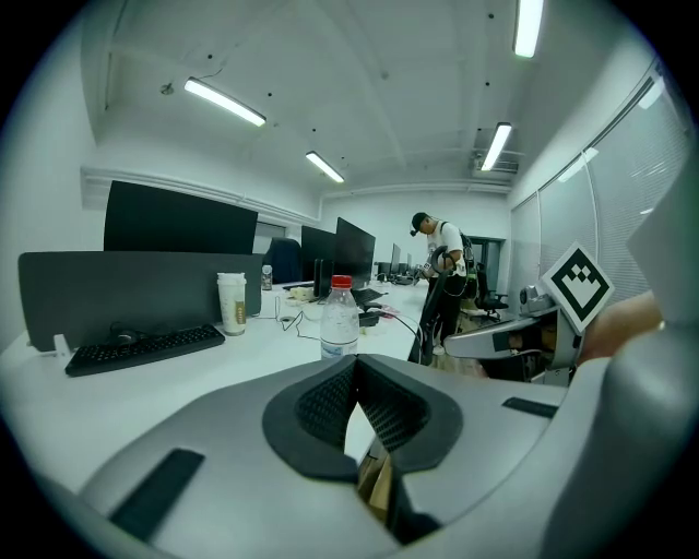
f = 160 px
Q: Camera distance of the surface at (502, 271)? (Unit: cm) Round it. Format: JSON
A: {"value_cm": 294}
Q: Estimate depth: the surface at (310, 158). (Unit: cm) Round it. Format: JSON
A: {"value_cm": 256}
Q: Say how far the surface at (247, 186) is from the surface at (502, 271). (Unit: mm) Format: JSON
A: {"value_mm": 5665}
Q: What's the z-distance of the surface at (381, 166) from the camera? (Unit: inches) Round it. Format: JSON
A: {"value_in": 138}
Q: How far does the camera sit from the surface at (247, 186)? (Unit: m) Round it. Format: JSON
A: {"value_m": 2.61}
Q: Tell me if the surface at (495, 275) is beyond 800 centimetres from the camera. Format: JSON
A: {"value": false}
